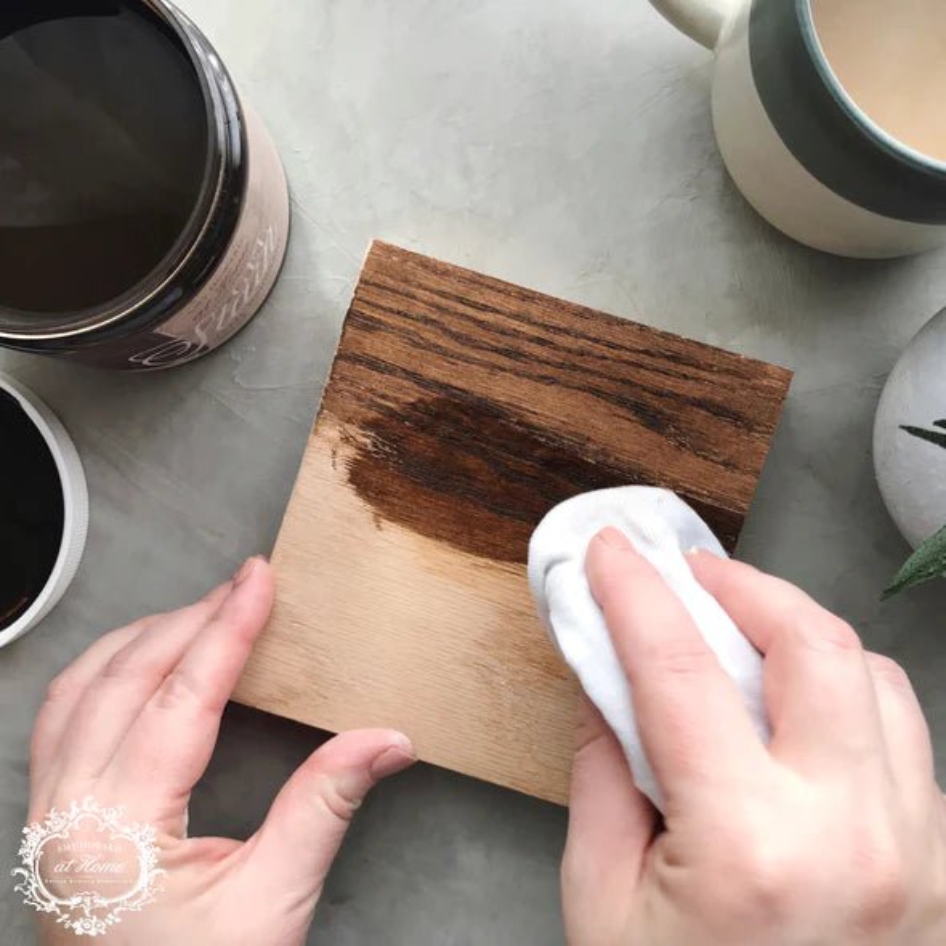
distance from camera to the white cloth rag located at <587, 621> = 35 centimeters
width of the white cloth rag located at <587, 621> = 5 centimeters
